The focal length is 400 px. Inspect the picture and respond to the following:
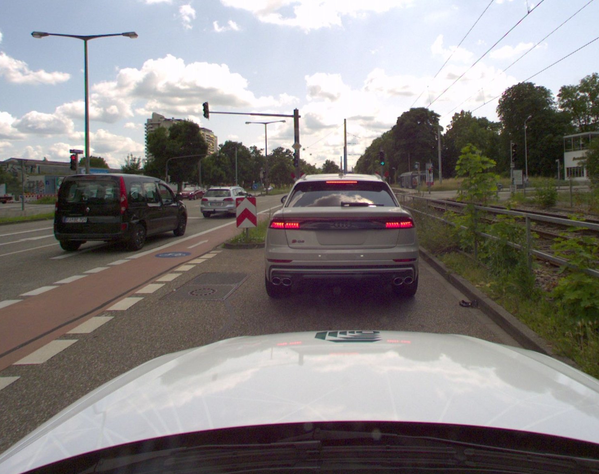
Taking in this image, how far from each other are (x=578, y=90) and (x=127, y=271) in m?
79.4

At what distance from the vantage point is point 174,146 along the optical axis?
195 ft

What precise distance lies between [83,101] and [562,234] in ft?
81.1

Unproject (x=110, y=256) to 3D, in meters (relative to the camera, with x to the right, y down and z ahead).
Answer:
(-4.06, 0.35, 9.30)

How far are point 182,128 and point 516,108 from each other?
184 ft

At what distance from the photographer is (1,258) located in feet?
30.6

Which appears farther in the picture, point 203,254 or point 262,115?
point 262,115

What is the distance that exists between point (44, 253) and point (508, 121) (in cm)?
7517

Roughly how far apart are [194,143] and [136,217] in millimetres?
54355

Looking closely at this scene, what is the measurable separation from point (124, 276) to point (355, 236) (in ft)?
14.1

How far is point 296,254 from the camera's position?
4675 millimetres

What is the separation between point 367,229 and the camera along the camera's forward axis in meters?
4.64

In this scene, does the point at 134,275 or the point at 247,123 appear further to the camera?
the point at 247,123

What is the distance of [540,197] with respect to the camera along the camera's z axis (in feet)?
59.9

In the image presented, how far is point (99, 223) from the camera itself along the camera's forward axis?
9244 mm

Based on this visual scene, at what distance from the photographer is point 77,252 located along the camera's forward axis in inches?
383

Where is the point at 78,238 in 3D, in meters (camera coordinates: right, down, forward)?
(-4.71, -0.04, 9.24)

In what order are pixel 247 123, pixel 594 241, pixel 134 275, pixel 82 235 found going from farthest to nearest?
pixel 247 123, pixel 82 235, pixel 134 275, pixel 594 241

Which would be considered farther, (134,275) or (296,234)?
(134,275)

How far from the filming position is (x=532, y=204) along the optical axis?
19.6 meters

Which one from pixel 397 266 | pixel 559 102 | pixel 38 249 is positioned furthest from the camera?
pixel 559 102

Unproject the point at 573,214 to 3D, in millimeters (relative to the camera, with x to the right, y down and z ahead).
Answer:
(2892, -223, 3888)

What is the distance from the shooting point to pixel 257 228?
12132mm
